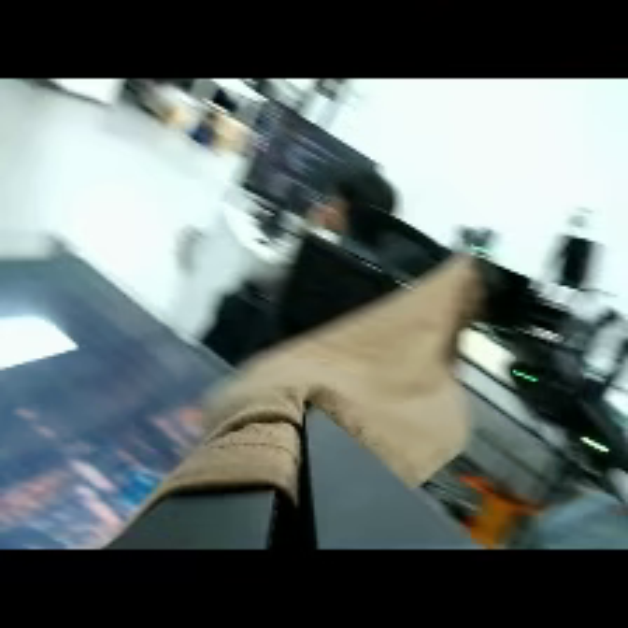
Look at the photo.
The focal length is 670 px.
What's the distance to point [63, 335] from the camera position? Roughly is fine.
I'd say 1.17 m.

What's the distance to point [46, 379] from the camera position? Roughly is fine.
I'd say 1.04 m.

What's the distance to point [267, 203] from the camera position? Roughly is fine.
I'd say 2.76 m.

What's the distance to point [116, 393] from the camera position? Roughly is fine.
I'd say 1.11 m.

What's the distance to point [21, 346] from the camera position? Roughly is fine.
I'd say 1.08 m.

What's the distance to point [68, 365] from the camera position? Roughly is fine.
I'd say 1.11 m.

